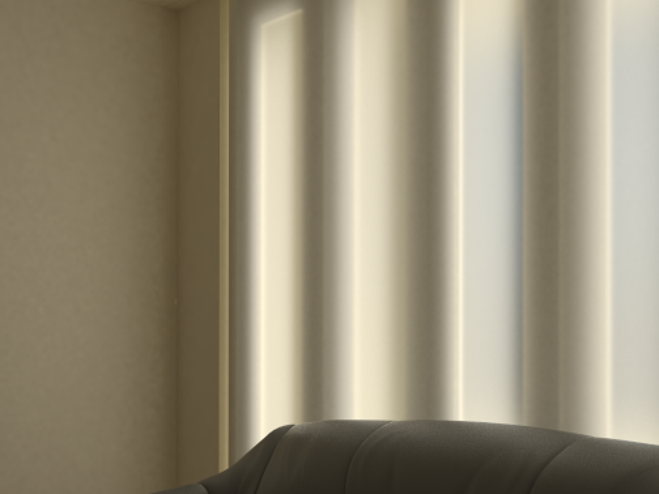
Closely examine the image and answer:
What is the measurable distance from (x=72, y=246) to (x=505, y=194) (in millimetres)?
2028

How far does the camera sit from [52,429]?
15.2ft

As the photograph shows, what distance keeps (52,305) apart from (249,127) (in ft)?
3.52

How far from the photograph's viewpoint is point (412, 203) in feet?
12.4

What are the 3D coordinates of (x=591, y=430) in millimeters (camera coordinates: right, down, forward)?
(711, 499, 3150)

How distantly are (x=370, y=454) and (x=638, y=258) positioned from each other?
92 centimetres

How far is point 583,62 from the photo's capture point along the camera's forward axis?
3.26 metres

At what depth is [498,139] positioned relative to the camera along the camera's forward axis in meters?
3.50

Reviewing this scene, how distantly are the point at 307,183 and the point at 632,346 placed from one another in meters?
1.56

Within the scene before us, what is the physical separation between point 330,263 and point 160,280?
1.13m

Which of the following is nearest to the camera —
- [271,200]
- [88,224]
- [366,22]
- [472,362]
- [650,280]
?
[650,280]

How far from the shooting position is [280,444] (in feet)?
12.3

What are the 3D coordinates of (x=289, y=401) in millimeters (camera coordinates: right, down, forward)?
(-148, 575, 4275)

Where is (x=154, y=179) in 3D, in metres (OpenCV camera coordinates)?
(-0.75, -0.29, 4.99)

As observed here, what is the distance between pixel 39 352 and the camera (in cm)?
461

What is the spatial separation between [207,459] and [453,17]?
211 cm

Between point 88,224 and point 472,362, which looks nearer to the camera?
point 472,362

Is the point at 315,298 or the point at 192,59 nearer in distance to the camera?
the point at 315,298

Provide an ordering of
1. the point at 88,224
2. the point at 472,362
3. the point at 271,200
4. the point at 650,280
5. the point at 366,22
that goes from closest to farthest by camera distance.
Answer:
1. the point at 650,280
2. the point at 472,362
3. the point at 366,22
4. the point at 271,200
5. the point at 88,224

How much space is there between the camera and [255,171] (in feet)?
14.9

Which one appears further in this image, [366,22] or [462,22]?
[366,22]

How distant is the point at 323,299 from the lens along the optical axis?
414 cm

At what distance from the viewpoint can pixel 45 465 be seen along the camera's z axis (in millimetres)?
4589
